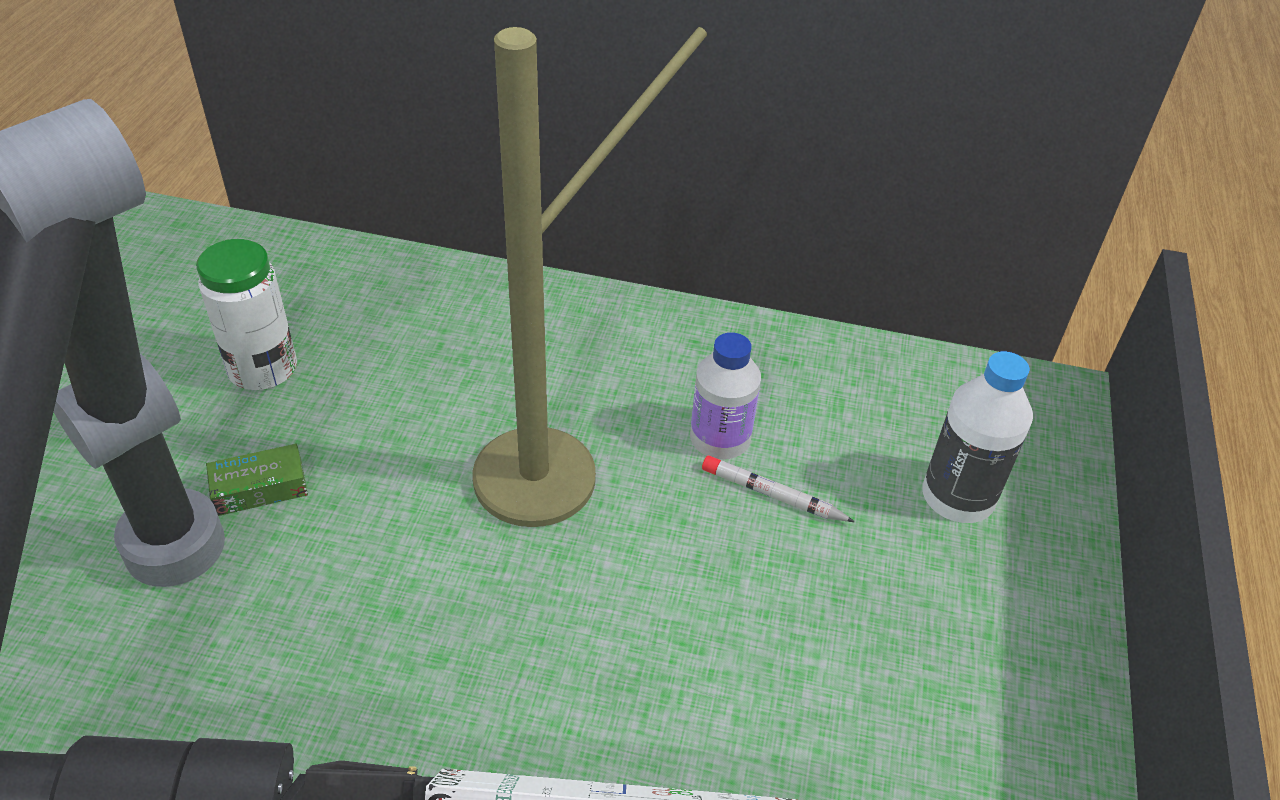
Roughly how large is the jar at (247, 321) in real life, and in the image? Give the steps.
Actual span ≈ 13.3 cm
Endpoints: (227, 240), (264, 388)
Span in pixels = √((264 − 227)² + (388 − 240)²) = 153 px
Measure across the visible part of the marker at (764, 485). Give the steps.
Actual span ≈ 13.3 cm
Endpoints: (703, 461), (854, 521)
Span in pixels = √((854 − 703)² + (521 − 461)²) = 162 px
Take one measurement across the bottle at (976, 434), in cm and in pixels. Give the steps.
Actual span ≈ 5.9 cm
Endpoints: (945, 421), (1018, 452)
Span in pixels = √((1018 − 945)² + (452 − 421)²) = 79 px
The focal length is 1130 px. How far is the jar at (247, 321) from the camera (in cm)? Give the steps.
Distance = focal length × actual span ÷ span in pixels = 1130 × 13.3 ÷ 153 = 98.2 cm
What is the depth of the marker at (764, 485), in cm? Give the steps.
Distance = focal length × actual span ÷ span in pixels = 1130 × 13.3 ÷ 162 = 92.8 cm
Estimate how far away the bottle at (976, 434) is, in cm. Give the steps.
Distance = focal length × actual span ÷ span in pixels = 1130 × 5.9 ÷ 79 = 84.4 cm
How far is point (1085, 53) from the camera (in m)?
1.120
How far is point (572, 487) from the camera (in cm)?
92.0
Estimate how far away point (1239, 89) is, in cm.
310.8
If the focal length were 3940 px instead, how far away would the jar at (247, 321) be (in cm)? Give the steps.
Distance = focal length × actual span ÷ span in pixels = 3940 × 13.3 ÷ 153 = 342.5 cm
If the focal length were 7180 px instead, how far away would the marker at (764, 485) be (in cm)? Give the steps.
Distance = focal length × actual span ÷ span in pixels = 7180 × 13.3 ÷ 162 = 589.5 cm
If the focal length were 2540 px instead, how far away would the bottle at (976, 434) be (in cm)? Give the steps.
Distance = focal length × actual span ÷ span in pixels = 2540 × 5.9 ÷ 79 = 189.7 cm
